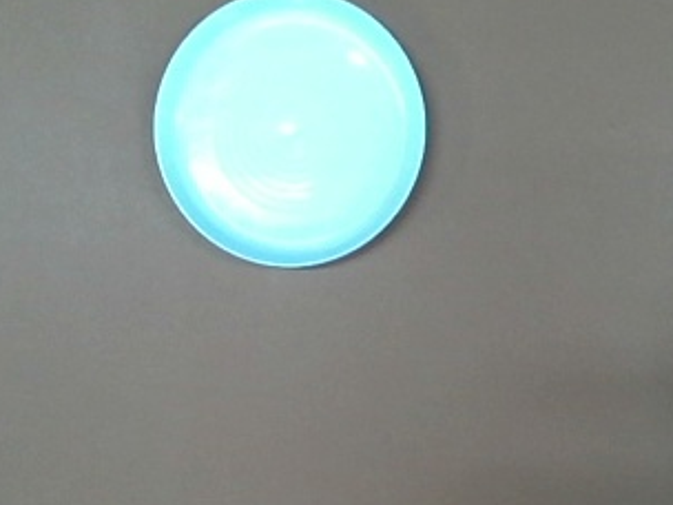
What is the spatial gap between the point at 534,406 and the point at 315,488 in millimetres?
169

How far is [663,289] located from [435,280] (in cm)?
16.0

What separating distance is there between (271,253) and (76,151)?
0.517ft

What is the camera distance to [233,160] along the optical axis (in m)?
0.615

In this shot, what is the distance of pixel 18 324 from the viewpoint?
0.631m

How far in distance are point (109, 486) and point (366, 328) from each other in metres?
0.222

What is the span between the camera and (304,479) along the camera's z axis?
611 mm

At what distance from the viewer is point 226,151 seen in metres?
0.615

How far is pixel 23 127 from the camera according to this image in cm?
63.2

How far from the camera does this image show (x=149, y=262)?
62.3 cm

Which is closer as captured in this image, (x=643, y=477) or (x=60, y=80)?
(x=643, y=477)

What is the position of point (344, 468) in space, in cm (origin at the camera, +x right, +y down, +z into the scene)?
(0.6, 15.6, 60.9)

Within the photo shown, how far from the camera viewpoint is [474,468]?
1.972 feet

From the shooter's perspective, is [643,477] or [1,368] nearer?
[643,477]

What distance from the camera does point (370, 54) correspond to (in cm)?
60.3

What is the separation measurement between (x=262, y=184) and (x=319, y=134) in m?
0.053

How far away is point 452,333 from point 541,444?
0.102 meters

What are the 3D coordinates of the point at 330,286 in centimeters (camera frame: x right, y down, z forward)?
(-0.3, 2.5, 61.2)

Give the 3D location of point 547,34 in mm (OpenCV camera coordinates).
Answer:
(146, -148, 602)

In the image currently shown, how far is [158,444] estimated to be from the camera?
2.037ft
